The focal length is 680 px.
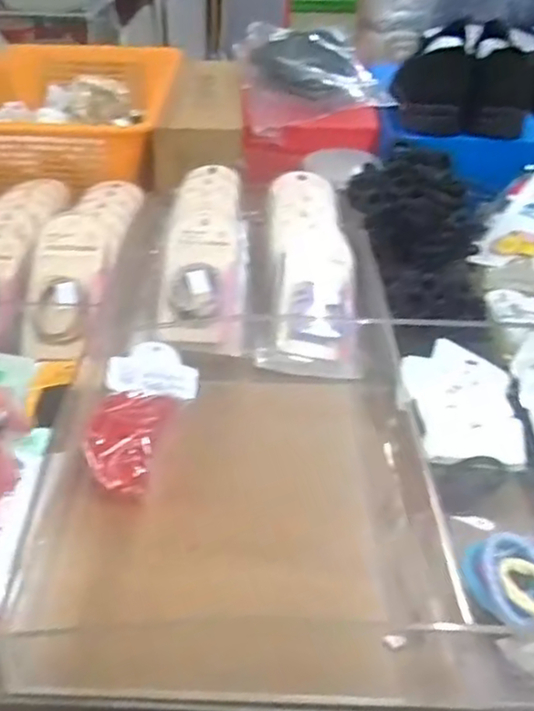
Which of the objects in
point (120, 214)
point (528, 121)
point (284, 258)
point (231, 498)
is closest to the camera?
point (231, 498)

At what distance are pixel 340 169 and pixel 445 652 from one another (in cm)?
62.8

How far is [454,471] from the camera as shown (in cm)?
47.7

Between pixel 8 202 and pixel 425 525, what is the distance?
56.6 centimetres

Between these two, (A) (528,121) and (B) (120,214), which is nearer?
(B) (120,214)

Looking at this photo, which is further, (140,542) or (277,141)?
(277,141)

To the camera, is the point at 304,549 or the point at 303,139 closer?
the point at 304,549

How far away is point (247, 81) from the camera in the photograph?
975mm

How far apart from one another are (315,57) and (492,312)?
50.2cm

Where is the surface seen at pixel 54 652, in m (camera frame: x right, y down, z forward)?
(-0.123, 0.172, 0.395)

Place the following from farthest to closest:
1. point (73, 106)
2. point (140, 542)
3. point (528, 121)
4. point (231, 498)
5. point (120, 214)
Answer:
point (73, 106), point (528, 121), point (120, 214), point (231, 498), point (140, 542)

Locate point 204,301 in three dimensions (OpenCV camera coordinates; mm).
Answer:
(-55, -48, 602)

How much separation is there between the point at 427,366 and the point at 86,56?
84.2 centimetres

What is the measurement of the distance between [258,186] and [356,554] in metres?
0.523

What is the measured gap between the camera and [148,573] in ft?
1.485

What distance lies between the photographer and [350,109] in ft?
2.853

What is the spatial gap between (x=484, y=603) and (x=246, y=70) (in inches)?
32.36

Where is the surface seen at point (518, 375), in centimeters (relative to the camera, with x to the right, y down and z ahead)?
(20.8, 1.6, 56.8)

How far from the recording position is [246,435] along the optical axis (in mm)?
574

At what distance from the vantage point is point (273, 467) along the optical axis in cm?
54.5

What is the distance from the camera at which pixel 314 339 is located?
0.612m

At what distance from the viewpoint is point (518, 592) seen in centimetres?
40.3

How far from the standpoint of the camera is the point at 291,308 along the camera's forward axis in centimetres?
61.7
